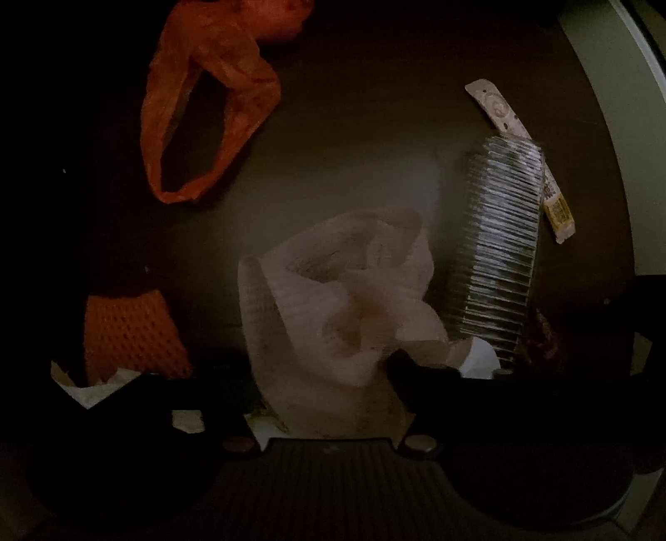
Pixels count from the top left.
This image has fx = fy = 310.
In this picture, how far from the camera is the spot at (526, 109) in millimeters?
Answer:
184 millimeters.
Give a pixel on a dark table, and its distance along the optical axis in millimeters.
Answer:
(354, 137), 185 millimeters
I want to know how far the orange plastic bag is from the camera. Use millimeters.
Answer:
179 millimeters.
